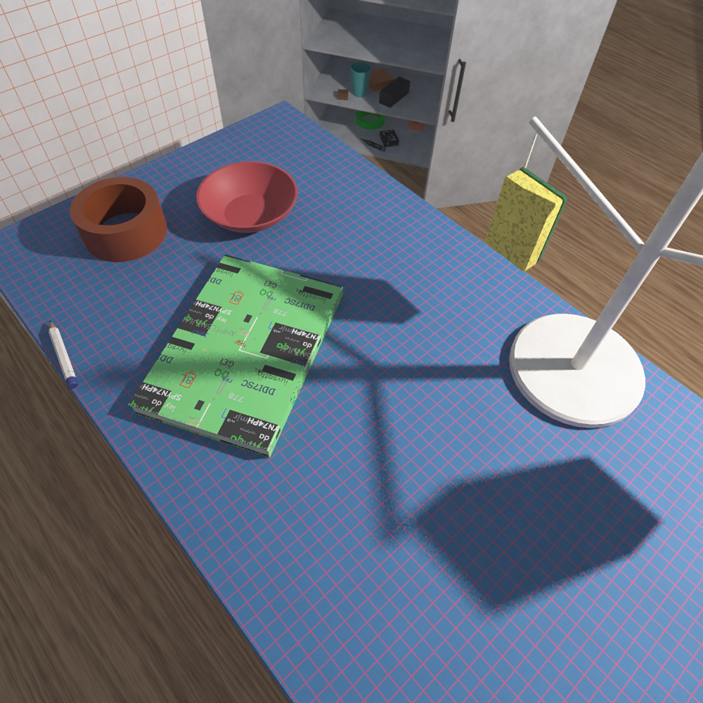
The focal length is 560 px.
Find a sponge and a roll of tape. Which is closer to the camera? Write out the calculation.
Sponge: pixel (524, 218), depth ~ 53.9 cm
Roll of tape: pixel (114, 204), depth ~ 74.1 cm
Comparison: 53.9 < 74.1
Closer: sponge
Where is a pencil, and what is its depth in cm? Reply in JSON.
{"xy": [62, 356], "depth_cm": 61.3}
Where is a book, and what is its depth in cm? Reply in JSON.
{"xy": [240, 355], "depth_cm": 61.2}
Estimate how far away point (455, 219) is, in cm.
180.0
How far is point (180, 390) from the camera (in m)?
0.585
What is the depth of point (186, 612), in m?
1.125
